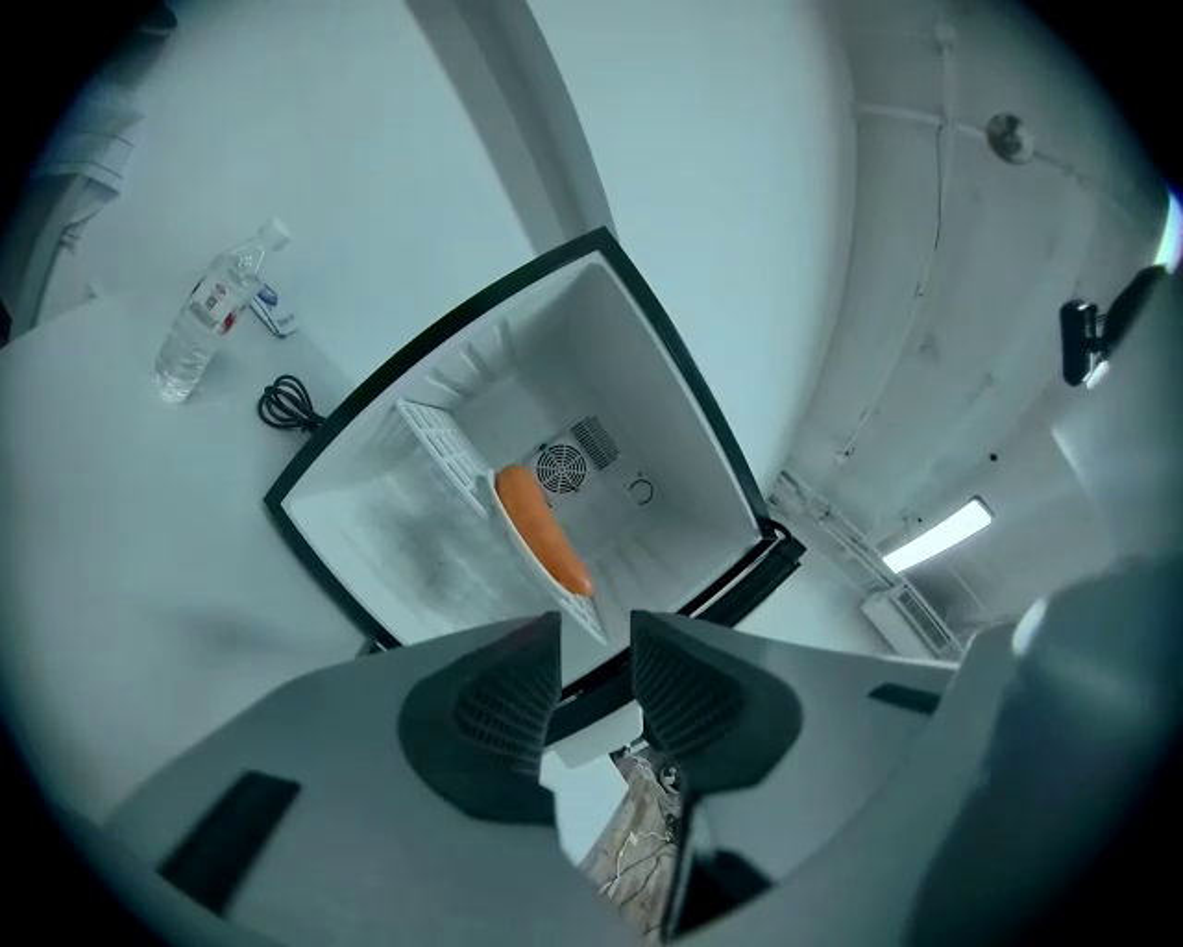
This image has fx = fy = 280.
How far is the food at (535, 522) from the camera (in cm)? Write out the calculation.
Physical size ≈ 15.6 cm
Edge pixels: (505, 469), (577, 594)
Apparent size = √((577 − 505)² + (594 − 469)²) = 144 px
Depth = focal length × physical size / apparent size = 280 × 15.6 / 144 = 30.3 cm
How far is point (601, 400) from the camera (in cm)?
45.8
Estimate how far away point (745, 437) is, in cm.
163.2
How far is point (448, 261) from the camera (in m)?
0.51
